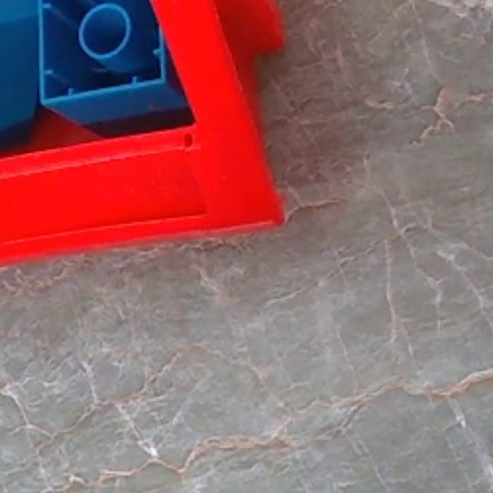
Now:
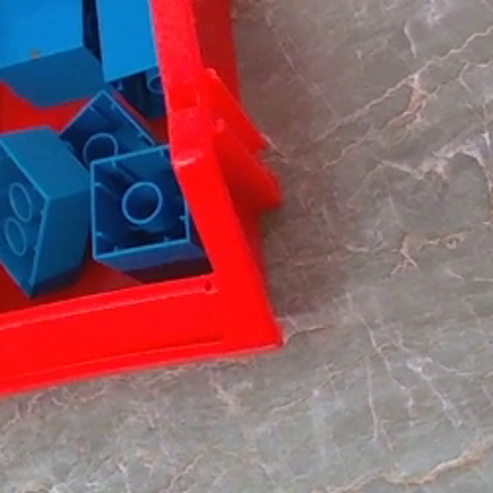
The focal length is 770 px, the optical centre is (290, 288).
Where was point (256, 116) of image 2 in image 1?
out of view
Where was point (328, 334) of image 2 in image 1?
[339, 211]
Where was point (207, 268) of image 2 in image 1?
[187, 118]
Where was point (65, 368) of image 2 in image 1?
[10, 244]
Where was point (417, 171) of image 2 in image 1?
[459, 7]
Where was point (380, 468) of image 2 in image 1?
[397, 376]
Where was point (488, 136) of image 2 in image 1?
out of view
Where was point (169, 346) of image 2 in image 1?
[140, 220]
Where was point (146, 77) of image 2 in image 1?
out of view
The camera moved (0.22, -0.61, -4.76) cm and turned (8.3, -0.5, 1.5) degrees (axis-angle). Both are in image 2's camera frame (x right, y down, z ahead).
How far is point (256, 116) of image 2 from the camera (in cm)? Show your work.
Match in image 1: out of view, so can't triangulate
Depth ≈ 27.5 cm
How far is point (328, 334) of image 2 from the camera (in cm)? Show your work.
Match in image 1: (339, 211)
Lens distortion: small
Without the rotation = (339, 211) rotated by (-8.3, 0.5, -1.5) degrees = (345, 321)
Disparity in x = 345 - 328 = 17 px
Pixels from centre = 345 - 290 = 55 px
Depth = (focal length × move right - pixels from centre × move ahead) / disparity = (770 × 0.22 - 55 × (-4.76)) / 17 = (169.4 - (-261.8)) / 17 = 431.2 / 17 = 25.4 cm
